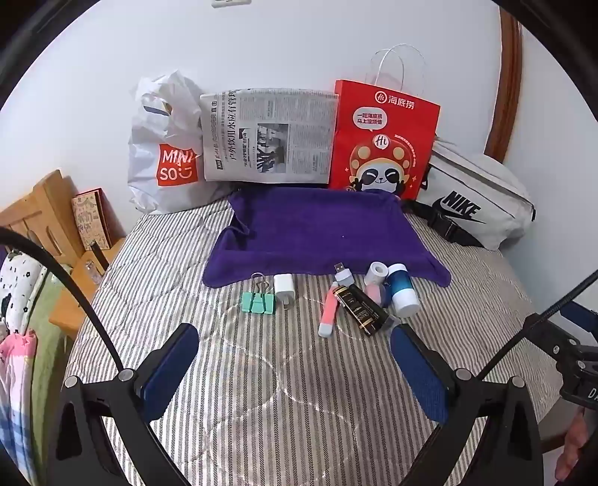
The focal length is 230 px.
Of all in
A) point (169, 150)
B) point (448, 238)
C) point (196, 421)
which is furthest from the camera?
point (448, 238)

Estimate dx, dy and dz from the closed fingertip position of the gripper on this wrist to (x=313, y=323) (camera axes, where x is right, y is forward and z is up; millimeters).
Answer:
(24, 153, -47)

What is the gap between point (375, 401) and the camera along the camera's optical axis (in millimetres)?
207

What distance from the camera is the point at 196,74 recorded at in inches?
14.47

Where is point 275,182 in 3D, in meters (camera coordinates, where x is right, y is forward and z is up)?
(-0.039, 0.450, 0.158)

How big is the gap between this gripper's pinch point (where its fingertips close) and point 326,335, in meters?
0.152

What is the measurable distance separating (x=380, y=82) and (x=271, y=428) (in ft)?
2.152

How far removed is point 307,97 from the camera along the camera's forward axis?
1.177ft

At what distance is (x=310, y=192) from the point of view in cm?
46.6

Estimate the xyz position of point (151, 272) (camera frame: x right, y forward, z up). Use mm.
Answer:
(-239, 329, -21)

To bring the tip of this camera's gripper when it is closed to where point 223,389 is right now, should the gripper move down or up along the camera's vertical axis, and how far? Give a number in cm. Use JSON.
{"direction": "down", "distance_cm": 10.7}

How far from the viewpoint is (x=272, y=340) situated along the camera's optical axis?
0.867 feet

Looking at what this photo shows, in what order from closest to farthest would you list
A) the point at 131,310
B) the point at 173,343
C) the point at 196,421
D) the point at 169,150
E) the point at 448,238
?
1. the point at 173,343
2. the point at 196,421
3. the point at 131,310
4. the point at 169,150
5. the point at 448,238

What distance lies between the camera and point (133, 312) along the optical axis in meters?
0.272

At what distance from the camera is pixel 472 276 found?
1.158 ft

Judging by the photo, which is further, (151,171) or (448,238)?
(448,238)

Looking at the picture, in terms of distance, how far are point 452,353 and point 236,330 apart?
298mm

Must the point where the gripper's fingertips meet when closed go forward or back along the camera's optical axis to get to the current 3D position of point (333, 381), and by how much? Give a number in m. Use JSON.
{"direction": "forward", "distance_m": 0.097}

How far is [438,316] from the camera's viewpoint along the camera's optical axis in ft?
0.957

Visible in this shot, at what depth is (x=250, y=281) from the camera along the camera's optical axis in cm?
32.9

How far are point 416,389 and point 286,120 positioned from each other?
0.456m

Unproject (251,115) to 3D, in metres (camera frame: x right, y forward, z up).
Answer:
(-0.083, 0.375, 0.279)

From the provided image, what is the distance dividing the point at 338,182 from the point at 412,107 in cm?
24.2

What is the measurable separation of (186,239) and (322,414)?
359 millimetres

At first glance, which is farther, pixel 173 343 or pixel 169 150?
pixel 169 150

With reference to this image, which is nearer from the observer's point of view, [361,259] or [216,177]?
[361,259]

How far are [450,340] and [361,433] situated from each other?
0.185 m
